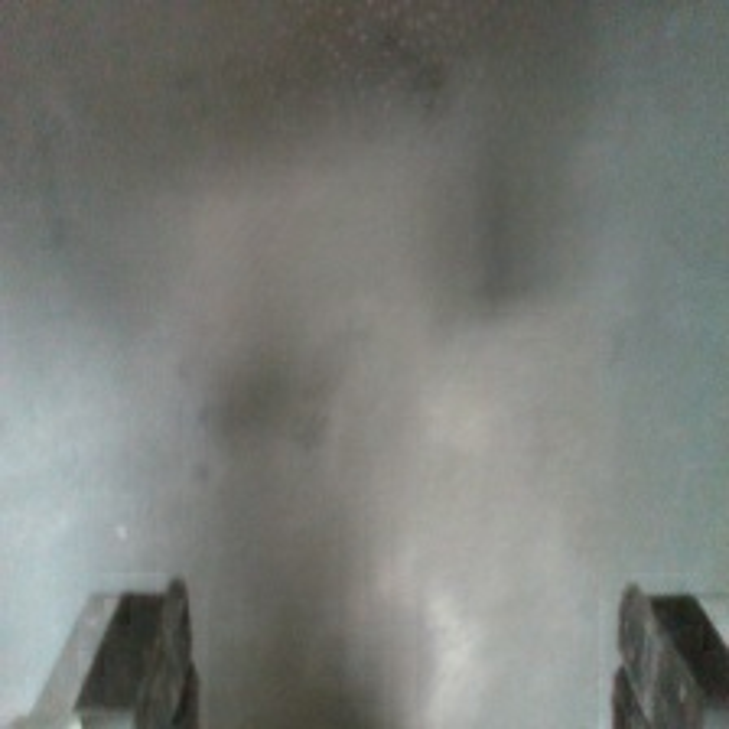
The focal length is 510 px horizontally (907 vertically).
Seen from the camera, the spot at (626,304) lies at a depth of 11.3 cm.
For the spot at (148,636) versus the spot at (707,333), closer to the camera is the spot at (148,636).
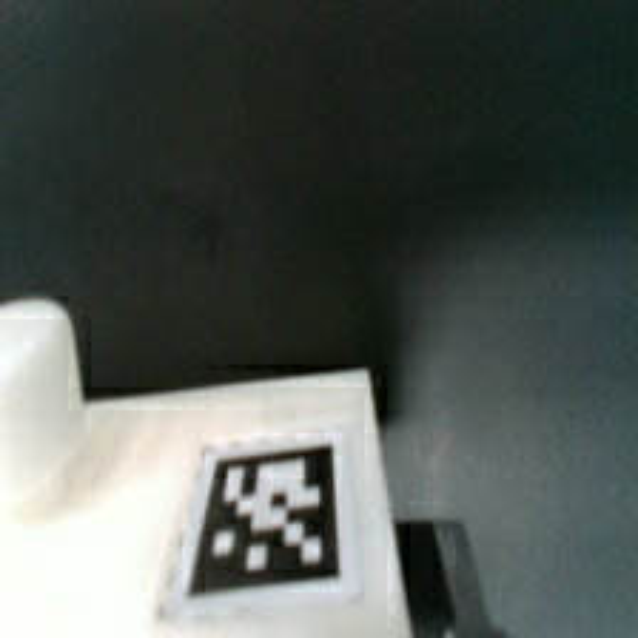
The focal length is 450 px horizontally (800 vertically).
Seen from the camera, the spot at (499,92) lies at a depth of 8.3 cm.
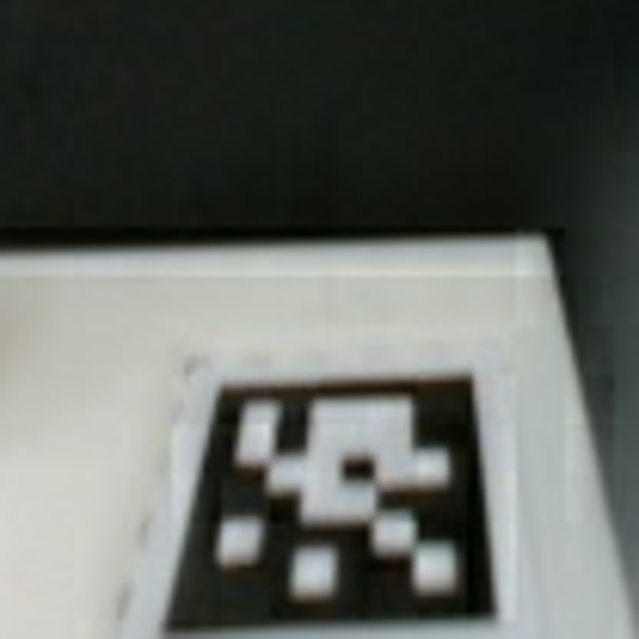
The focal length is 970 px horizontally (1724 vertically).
Seen from the camera, the spot at (611,285) lies at a depth of 9.6 cm.
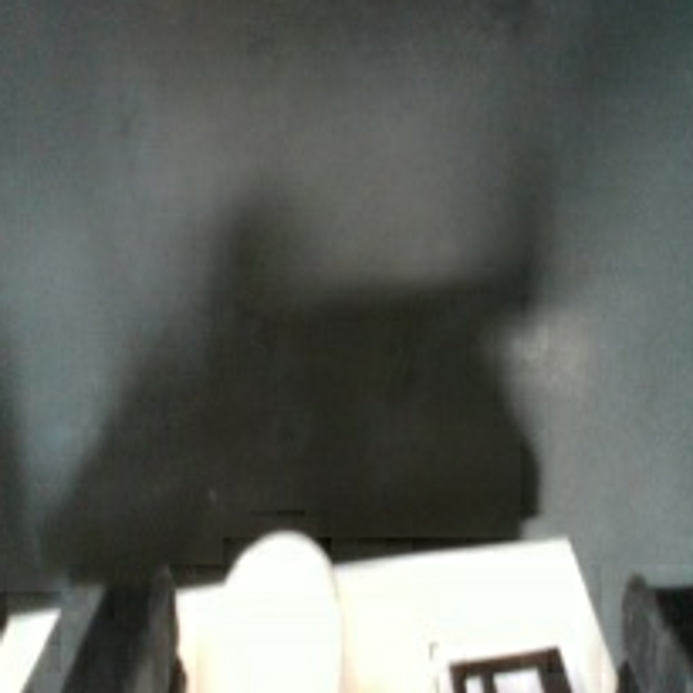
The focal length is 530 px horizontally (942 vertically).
Seen from the camera, the spot at (349,224) lies at a depth of 9.7 cm.
